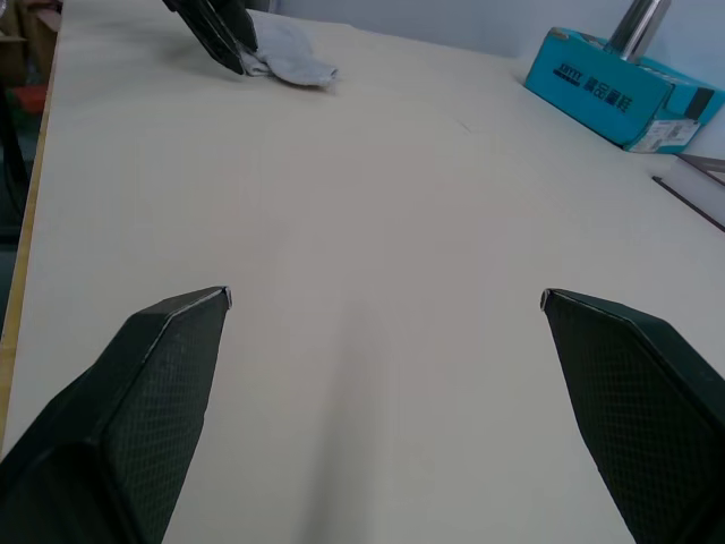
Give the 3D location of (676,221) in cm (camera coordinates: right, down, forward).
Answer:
(30.8, -4.6, 43.2)

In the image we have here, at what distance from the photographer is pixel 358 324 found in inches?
8.24

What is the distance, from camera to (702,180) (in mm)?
479

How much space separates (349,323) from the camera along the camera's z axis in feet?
0.684

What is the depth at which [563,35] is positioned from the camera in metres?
0.634

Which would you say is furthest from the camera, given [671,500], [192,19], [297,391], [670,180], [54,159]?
[670,180]

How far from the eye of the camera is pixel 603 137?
24.05 inches

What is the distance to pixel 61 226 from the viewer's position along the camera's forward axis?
0.212 meters

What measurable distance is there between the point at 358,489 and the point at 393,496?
0.041ft

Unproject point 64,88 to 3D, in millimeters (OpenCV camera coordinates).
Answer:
(-214, -128, 313)

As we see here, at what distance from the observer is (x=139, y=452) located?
0.060m

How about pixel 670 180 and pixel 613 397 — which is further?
pixel 670 180

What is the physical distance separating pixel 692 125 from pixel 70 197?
0.740 m

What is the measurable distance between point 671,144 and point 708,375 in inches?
27.88

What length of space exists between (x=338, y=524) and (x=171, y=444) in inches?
3.60

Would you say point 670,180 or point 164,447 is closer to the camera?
point 164,447

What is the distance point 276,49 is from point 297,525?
17.77 inches

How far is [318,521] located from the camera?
13.9 cm

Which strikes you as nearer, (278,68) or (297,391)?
(297,391)

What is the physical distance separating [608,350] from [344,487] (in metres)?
0.107

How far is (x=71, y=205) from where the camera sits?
0.225 metres

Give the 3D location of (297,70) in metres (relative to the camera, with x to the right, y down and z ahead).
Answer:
(-0.065, -0.193, 0.433)

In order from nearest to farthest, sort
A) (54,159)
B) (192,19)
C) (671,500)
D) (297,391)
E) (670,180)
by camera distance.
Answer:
(671,500) < (297,391) < (54,159) < (192,19) < (670,180)
